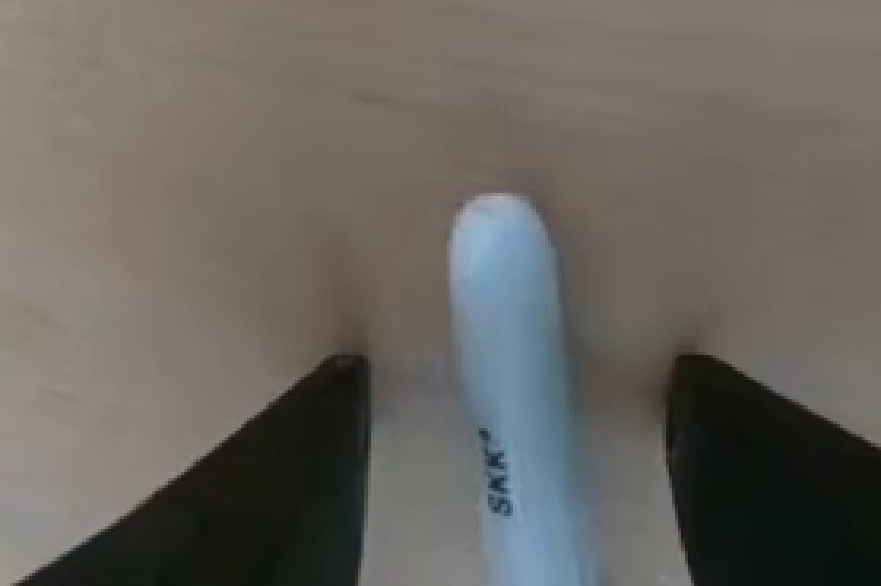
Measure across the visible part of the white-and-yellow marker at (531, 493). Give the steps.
True size ≈ 1.1 cm
Edge pixels: (484, 501), (581, 485)
Apparent size = √((581 − 484)² + (501 − 485)²) = 98 px
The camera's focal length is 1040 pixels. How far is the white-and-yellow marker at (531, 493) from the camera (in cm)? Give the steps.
Depth = focal length × true size / apparent size = 1040 × 1.1 / 98 = 11.7 cm
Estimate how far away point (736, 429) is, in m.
0.087
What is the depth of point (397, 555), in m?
0.124
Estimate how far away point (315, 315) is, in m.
0.106
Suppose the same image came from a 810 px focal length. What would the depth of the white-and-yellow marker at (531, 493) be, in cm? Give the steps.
Depth = focal length × true size / apparent size = 810 × 1.1 / 98 = 9.1 cm
